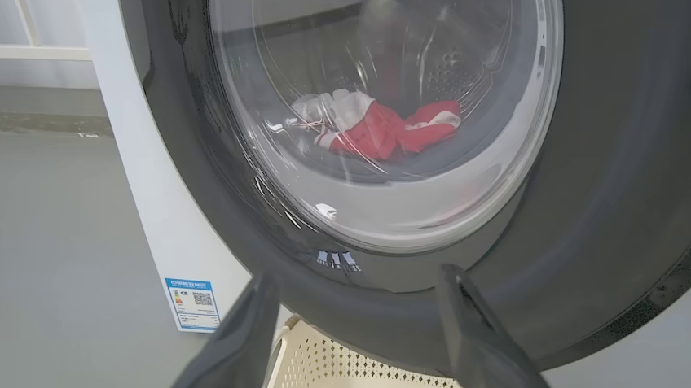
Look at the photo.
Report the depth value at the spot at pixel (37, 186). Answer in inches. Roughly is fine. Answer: 39
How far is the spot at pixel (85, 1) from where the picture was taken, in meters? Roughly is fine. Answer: 0.38
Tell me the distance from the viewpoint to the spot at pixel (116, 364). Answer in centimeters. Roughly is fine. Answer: 59
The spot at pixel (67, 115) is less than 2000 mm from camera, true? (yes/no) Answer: Yes.
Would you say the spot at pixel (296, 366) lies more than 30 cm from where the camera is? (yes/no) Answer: Yes.
